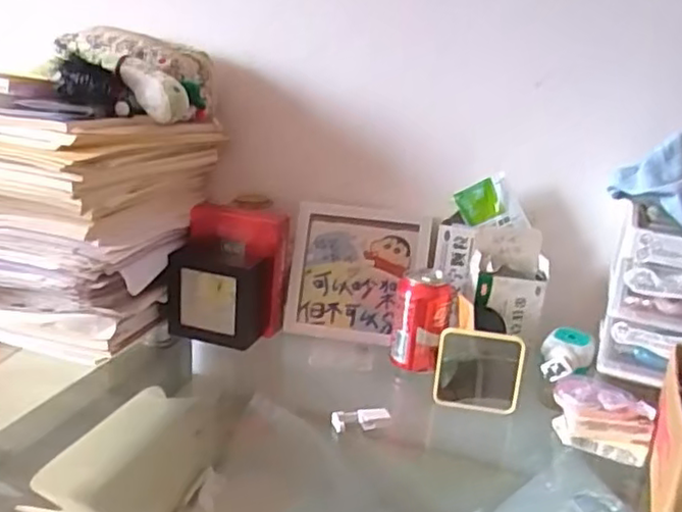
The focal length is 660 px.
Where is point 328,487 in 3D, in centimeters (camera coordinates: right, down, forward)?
(-1.8, 33.2, 95.5)

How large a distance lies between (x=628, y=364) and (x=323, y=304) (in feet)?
1.194

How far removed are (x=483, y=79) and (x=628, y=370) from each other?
0.406 m

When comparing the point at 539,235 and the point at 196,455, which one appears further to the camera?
the point at 196,455

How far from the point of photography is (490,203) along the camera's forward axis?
2.581ft

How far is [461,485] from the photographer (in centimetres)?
89.2

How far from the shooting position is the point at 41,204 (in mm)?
708

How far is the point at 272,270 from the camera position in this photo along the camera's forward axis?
2.675ft

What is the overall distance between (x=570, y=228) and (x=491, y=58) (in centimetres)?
24.1

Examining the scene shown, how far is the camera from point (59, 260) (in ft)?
2.281

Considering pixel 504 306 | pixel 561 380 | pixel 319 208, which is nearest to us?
pixel 561 380

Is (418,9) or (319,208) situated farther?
(319,208)

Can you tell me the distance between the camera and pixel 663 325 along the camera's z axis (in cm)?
65.1

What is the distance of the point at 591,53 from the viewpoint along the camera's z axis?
844 millimetres

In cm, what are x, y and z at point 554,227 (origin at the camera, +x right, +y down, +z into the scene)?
(24.7, -3.3, 77.6)

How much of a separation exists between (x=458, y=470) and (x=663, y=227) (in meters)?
0.431

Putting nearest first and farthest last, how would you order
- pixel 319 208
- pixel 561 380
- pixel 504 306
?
pixel 561 380 → pixel 504 306 → pixel 319 208

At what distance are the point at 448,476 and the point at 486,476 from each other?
0.053 m

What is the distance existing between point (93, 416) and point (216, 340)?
0.164 m

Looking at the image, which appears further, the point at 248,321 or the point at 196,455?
the point at 196,455

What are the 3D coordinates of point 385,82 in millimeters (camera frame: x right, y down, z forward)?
(59, -229, 875)

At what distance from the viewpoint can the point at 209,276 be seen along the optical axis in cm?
83.1

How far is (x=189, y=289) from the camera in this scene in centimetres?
84.4
